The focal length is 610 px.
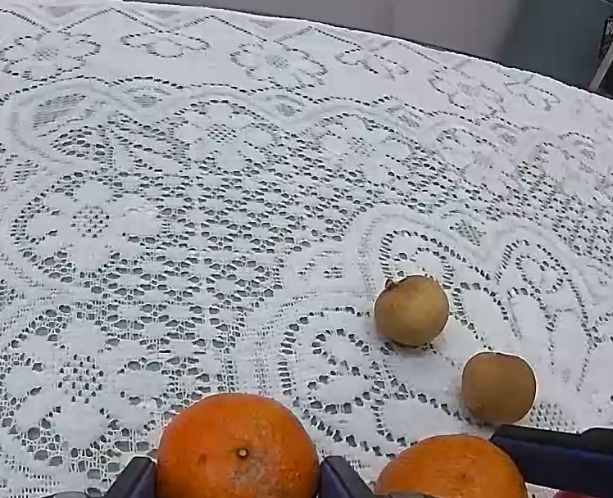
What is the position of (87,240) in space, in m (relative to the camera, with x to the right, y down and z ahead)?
(-0.084, -0.005, 0.225)

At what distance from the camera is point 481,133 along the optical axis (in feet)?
1.223

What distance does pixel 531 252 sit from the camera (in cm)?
29.5

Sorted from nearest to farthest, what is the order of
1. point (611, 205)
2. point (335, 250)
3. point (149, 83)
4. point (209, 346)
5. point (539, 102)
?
point (209, 346), point (335, 250), point (149, 83), point (611, 205), point (539, 102)

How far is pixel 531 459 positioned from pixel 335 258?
0.397 ft

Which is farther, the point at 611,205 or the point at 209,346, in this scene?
the point at 611,205

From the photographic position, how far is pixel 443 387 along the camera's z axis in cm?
21.8

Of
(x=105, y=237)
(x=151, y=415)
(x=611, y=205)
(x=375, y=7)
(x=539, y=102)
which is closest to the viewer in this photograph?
(x=151, y=415)

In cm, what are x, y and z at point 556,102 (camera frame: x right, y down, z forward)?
(20.0, -12.1, 45.4)

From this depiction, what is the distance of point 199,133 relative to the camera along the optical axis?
0.294 meters

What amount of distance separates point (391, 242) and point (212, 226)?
0.079 meters

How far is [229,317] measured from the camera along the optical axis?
216mm

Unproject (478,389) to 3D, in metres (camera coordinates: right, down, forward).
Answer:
(0.060, 0.047, 0.202)

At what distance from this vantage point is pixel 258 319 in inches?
8.63

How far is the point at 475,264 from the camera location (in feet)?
0.896

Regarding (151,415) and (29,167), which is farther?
(29,167)

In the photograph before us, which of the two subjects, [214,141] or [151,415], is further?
[214,141]

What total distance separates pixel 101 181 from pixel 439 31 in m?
1.460

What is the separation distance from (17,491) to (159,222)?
0.124 meters

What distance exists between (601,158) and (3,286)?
1.278 ft

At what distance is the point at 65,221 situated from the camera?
0.228 m

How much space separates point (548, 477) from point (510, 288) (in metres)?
0.127

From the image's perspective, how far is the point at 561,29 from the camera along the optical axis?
1329 millimetres
